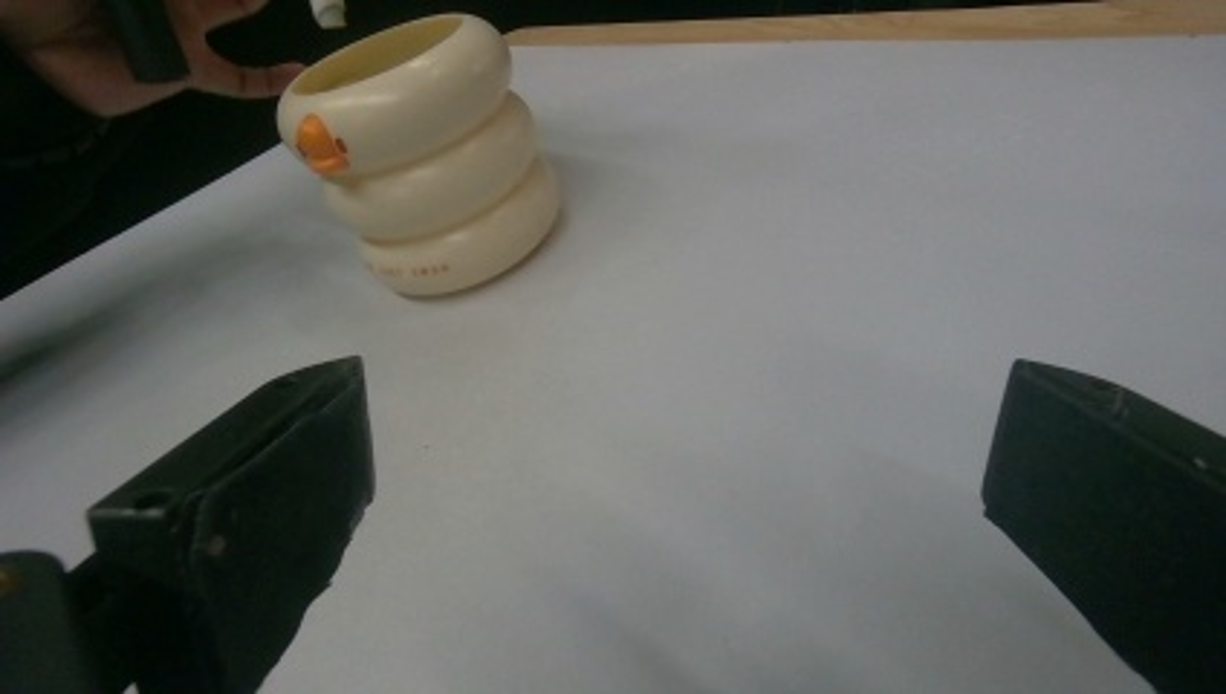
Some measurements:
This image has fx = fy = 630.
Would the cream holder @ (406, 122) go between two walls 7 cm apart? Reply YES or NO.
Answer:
NO
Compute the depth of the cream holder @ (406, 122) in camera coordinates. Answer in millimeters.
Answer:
237 mm
